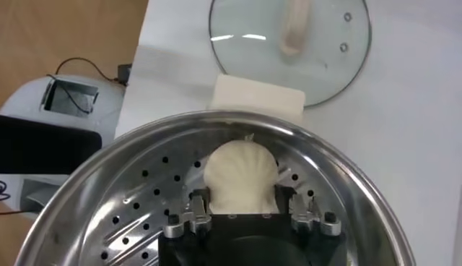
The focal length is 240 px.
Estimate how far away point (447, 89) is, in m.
0.409
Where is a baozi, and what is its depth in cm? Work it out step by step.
Pixel: (240, 172)
Edges: (203, 176), (279, 176)
Size in pixels = 279 - 203 = 76 px
Actual size: about 7.4 cm
Distance from the camera = focal length * actual size / size in pixels = 240 * 7.4 / 76 = 23.4 cm
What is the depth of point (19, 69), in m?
1.140
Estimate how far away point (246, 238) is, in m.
0.136
